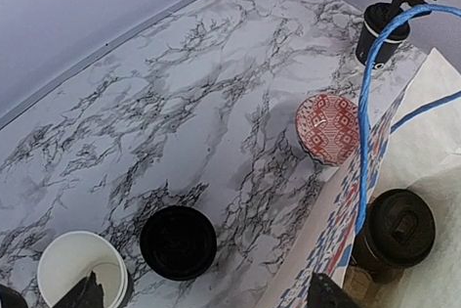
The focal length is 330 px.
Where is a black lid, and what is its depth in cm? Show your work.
Pixel: (179, 239)
Edge pixels: (140, 243), (216, 243)
Apparent span = 216 - 140 = 76 px
Actual span: about 9.0 cm
Depth = focal length * actual span / apparent span = 330 * 9.0 / 76 = 39.1 cm
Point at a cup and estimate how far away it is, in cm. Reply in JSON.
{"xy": [76, 253], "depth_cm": 32.1}
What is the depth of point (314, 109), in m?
0.48
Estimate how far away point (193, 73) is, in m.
0.57
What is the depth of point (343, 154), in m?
0.47
